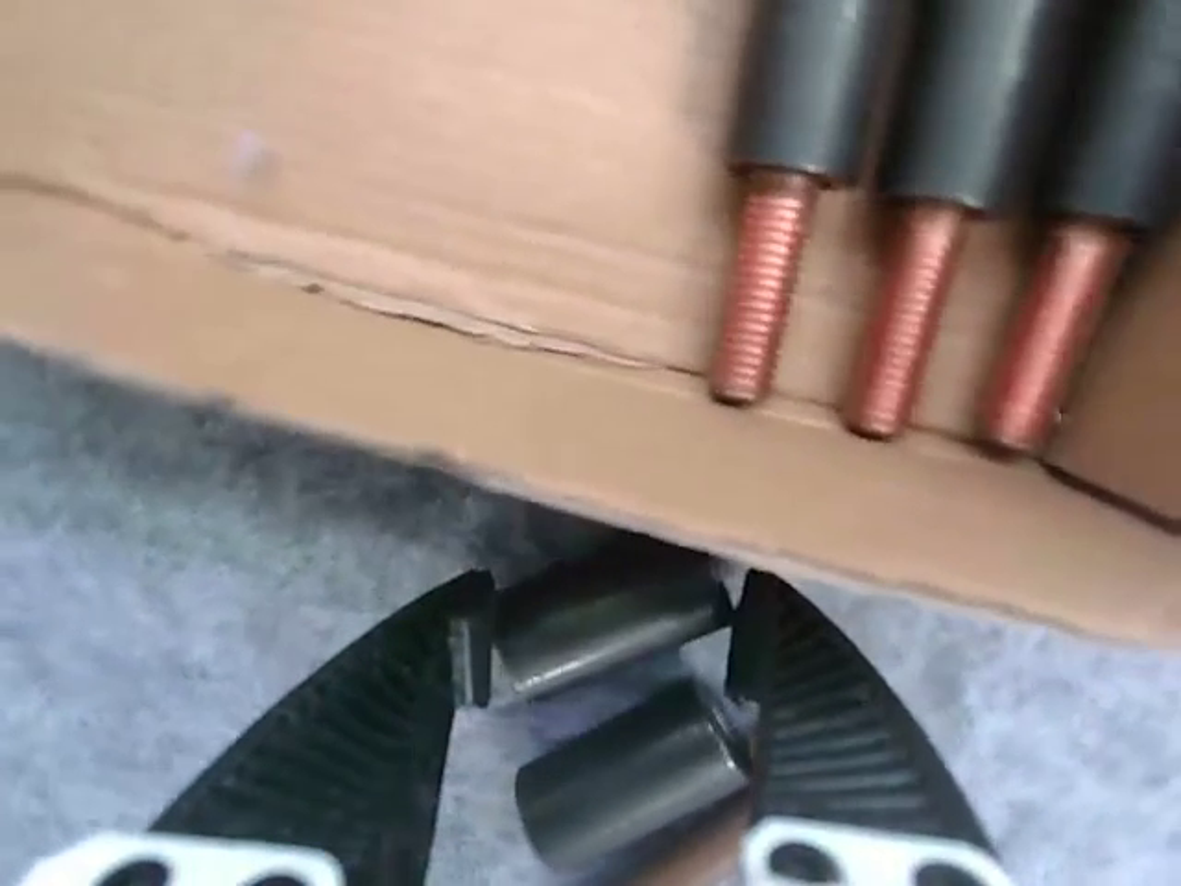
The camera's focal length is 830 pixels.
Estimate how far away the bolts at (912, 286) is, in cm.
11.3
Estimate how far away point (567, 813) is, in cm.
13.1
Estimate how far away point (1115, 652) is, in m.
0.133
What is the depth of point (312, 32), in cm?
12.2
